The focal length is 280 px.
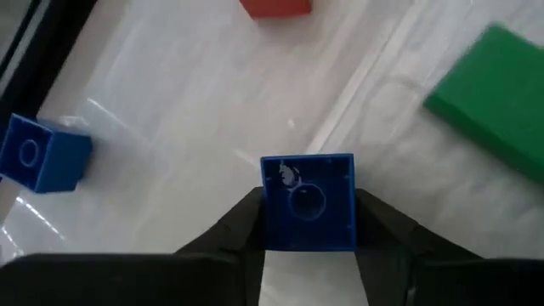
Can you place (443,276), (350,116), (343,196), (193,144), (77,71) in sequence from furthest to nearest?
(77,71), (193,144), (350,116), (343,196), (443,276)

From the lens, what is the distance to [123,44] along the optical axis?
15.0cm

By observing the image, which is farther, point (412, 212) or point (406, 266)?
point (412, 212)

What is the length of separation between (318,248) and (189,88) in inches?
3.79

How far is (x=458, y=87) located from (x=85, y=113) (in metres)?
0.182

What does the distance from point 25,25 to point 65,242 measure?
0.429ft

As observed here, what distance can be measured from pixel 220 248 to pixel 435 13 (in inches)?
4.59

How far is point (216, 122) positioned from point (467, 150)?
0.342 feet

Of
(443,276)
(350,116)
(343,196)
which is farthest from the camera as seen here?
(350,116)

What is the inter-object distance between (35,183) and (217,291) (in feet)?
0.478

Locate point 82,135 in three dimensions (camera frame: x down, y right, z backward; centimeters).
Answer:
(-1.1, -10.5, -14.8)

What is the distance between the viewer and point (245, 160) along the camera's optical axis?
12.5cm

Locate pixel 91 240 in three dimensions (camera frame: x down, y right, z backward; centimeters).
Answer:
(4.7, -10.1, -15.0)

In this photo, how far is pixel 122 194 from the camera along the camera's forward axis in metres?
0.145

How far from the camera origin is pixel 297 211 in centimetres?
9.4

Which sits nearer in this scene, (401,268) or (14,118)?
(401,268)

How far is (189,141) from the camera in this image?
0.134m

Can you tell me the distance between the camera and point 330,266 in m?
0.114

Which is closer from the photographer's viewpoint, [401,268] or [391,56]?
[401,268]

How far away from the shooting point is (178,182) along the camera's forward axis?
5.31 inches

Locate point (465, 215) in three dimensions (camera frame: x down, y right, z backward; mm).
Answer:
(22, 70, -100)

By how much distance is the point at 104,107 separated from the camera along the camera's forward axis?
5.98 inches

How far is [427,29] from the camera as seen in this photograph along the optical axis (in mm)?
107
